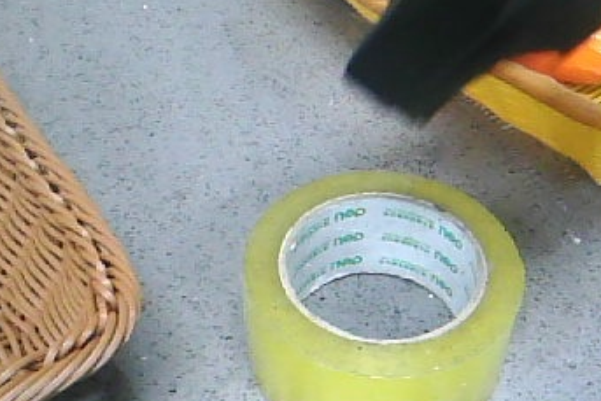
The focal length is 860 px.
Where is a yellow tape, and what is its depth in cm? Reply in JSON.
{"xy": [358, 393], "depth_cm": 30.5}
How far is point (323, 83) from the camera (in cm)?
49.5
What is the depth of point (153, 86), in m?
0.480
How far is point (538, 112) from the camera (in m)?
0.403
